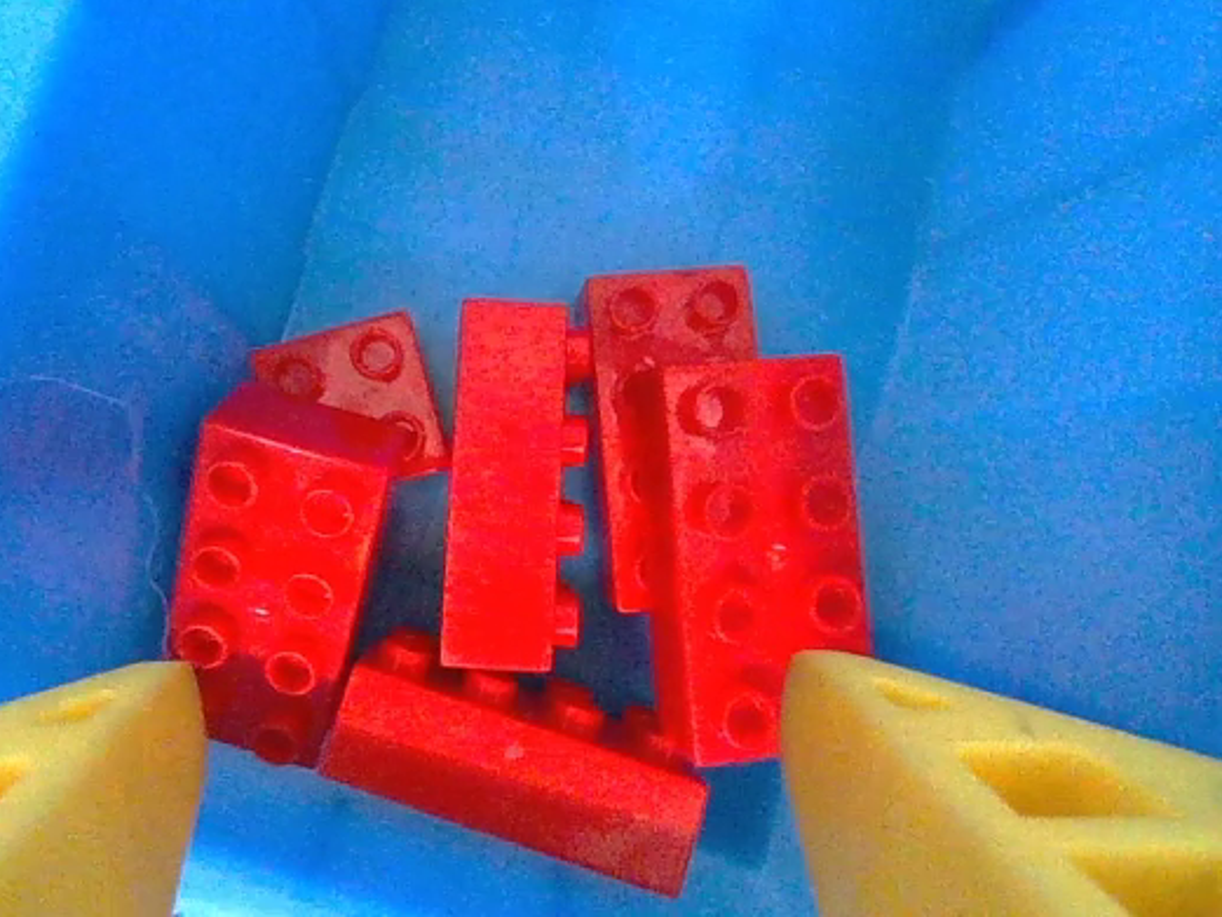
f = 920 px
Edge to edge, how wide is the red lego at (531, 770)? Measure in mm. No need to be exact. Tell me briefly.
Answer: Just about 25 mm.
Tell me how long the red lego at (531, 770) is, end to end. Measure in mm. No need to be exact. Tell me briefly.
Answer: 63 mm or so.
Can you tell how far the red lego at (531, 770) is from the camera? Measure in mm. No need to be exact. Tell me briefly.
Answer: Close to 153 mm.
